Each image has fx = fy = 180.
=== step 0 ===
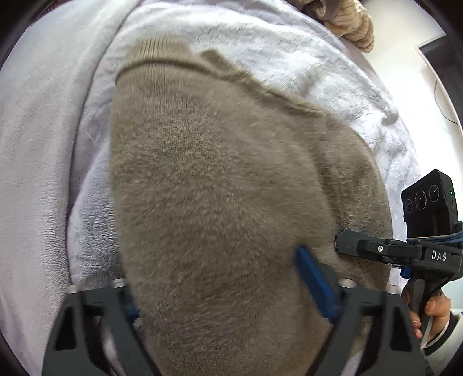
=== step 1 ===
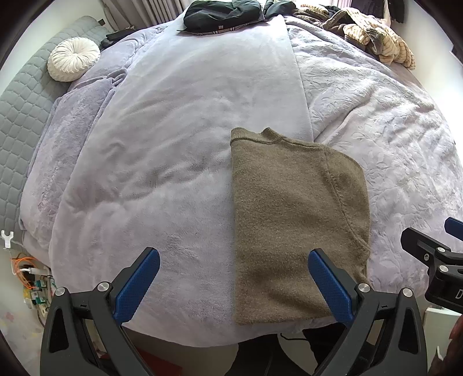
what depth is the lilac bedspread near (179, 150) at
Roughly 31.8 cm from the viewpoint.

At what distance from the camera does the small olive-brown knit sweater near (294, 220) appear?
22.4 cm.

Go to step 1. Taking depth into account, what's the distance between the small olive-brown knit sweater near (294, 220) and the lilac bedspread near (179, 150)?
Around 23.6 cm.

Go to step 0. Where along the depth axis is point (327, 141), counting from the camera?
Roughly 13.7 cm.

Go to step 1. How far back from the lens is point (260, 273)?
About 20.0 cm from the camera.

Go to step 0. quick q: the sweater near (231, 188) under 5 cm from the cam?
no

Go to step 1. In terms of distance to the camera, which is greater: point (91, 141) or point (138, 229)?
Point (91, 141) is deeper.

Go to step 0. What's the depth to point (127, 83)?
It's about 9.4 cm away.

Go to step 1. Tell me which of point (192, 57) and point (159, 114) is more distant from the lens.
Point (192, 57), by depth.

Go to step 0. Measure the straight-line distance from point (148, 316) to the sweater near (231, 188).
8.3 cm

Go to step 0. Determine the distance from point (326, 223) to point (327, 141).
Estimated: 7.3 cm.

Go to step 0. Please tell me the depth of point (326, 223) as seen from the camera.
It's roughly 12.2 cm from the lens.

